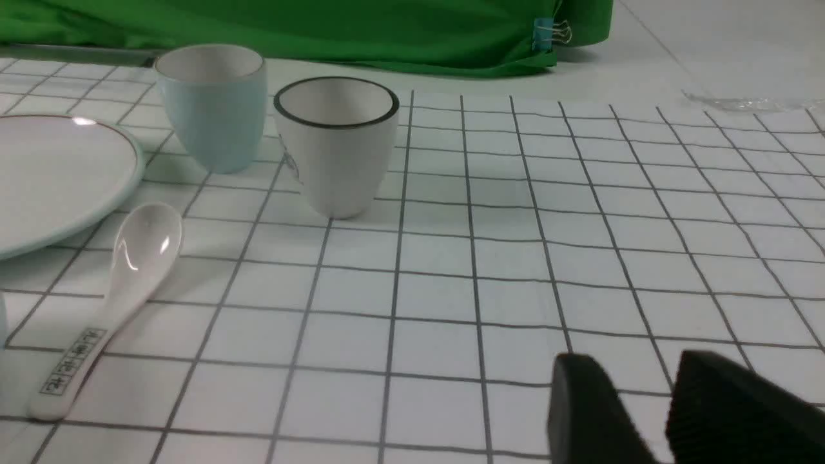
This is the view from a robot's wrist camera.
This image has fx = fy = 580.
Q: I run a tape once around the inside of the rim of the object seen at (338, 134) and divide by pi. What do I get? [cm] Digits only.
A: 6.9
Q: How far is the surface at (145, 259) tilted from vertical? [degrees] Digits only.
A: 67
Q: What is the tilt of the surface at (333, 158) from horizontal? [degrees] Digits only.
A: 78
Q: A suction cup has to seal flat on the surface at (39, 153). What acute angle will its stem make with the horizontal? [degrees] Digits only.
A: 84
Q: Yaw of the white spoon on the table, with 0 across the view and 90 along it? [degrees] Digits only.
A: 79
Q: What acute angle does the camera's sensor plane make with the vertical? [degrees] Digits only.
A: 36
